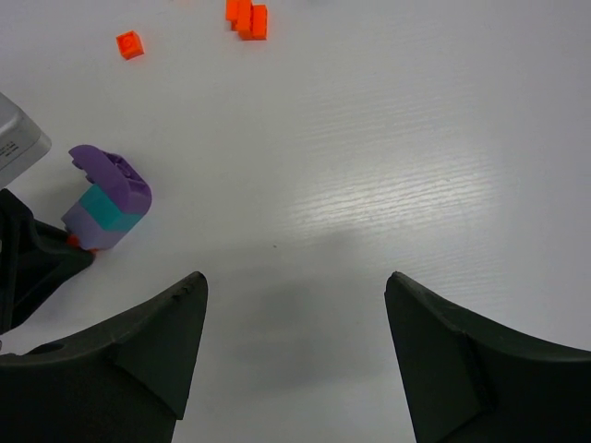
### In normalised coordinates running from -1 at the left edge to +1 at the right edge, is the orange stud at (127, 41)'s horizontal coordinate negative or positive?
negative

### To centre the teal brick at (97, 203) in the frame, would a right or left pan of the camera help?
left

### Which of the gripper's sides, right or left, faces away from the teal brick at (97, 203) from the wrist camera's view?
right

